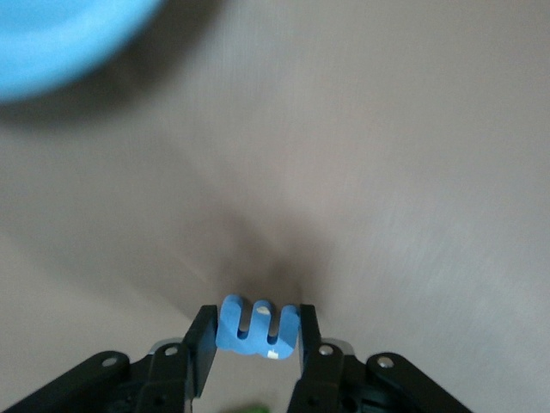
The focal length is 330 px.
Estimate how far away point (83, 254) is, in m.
0.161
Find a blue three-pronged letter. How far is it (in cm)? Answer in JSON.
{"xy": [259, 330], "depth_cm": 15.1}
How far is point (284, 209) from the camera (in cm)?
15.4
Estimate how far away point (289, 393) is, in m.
0.170
